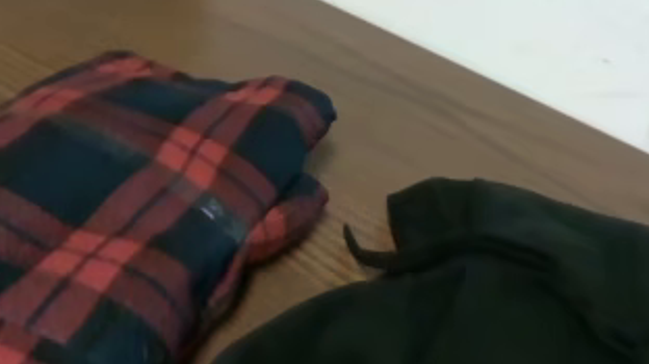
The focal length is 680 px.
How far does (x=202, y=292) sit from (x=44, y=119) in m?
0.11

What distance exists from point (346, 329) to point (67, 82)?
7.68 inches

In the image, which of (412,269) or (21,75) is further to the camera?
(21,75)

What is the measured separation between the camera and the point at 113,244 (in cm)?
27.2

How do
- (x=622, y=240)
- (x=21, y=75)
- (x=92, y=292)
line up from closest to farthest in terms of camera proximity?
1. (x=92, y=292)
2. (x=622, y=240)
3. (x=21, y=75)

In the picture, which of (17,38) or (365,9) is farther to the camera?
(365,9)

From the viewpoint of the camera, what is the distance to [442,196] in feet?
1.29

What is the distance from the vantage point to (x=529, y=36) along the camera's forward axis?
0.60 meters

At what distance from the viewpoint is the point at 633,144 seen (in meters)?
0.58

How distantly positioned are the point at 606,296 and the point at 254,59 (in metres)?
0.34

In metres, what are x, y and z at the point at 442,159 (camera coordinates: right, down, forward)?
(0.086, -0.017, 0.484)

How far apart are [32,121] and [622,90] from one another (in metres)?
0.47

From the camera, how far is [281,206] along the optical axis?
0.34 m

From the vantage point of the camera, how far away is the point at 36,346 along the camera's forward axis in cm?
23.0

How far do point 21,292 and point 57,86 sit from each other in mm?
145

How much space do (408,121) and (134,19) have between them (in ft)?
0.77

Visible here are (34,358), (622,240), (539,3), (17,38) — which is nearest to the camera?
(34,358)

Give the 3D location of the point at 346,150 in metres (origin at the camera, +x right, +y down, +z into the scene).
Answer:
(0.017, -0.021, 0.468)

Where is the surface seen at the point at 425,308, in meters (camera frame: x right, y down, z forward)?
(0.044, 0.055, 0.288)

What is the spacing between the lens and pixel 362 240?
0.39 meters

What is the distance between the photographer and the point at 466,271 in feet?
1.00

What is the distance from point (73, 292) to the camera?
248 mm
